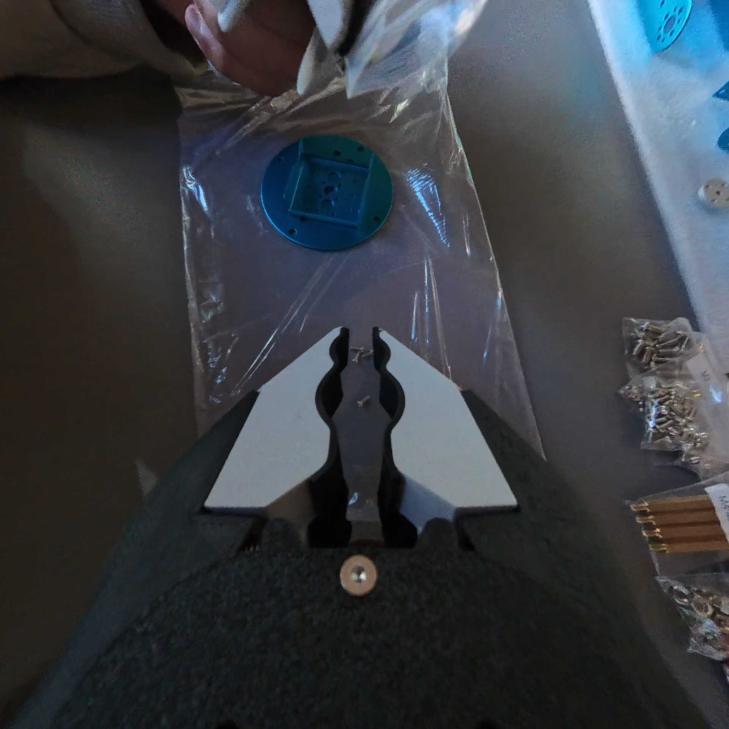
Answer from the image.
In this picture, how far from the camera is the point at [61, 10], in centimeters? 16.0
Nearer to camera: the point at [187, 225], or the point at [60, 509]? point at [60, 509]
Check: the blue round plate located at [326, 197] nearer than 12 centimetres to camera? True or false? False.
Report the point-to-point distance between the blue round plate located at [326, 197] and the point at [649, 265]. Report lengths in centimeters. 20.1
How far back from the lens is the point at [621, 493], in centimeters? 15.9
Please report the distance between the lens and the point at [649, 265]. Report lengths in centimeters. 18.7
